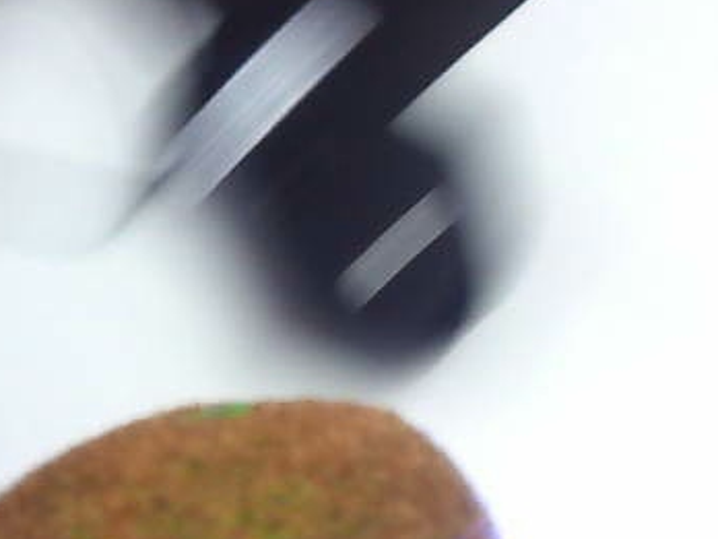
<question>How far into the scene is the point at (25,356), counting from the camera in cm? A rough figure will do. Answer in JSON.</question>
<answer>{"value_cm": 27}</answer>
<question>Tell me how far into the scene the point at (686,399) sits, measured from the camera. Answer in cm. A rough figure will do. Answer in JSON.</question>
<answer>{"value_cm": 26}</answer>
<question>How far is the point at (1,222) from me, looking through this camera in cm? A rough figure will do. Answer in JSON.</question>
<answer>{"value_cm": 29}</answer>
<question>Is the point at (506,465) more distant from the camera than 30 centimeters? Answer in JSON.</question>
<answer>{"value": false}</answer>
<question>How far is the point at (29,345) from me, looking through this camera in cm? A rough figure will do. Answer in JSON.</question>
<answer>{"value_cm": 27}</answer>
